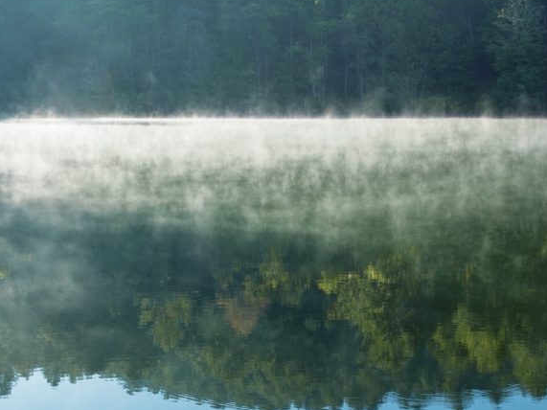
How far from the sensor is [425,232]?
20.8 meters

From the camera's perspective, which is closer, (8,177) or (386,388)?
(386,388)

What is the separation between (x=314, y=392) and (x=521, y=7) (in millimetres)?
71702

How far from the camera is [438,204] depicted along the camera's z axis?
82.5 feet

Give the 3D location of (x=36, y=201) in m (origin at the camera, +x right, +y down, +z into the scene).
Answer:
(-5.96, -0.06, 26.95)

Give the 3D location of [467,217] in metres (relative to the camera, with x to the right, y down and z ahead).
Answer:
(4.24, 0.28, 22.72)

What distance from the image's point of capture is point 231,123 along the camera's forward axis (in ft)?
264

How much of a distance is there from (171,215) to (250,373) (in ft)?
43.2

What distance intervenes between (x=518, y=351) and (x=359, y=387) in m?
2.24

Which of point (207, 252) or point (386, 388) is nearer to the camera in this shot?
point (386, 388)

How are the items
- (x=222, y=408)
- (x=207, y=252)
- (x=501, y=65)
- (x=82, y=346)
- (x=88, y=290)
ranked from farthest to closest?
(x=501, y=65) → (x=207, y=252) → (x=88, y=290) → (x=82, y=346) → (x=222, y=408)

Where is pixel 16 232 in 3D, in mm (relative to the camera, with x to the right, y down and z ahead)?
(-5133, 569, 21369)

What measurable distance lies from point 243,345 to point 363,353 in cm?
146

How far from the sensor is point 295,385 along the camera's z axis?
1059 centimetres

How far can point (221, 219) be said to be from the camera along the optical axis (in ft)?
75.6

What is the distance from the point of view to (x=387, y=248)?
19.0 m

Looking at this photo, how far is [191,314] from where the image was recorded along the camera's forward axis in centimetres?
1381

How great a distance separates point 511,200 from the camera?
25.7m

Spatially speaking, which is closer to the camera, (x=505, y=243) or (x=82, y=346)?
(x=82, y=346)

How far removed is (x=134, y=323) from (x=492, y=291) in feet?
16.9

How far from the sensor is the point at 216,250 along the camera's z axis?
1909 cm

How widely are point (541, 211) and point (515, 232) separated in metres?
3.39

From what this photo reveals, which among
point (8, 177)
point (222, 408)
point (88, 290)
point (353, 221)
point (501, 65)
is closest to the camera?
point (222, 408)
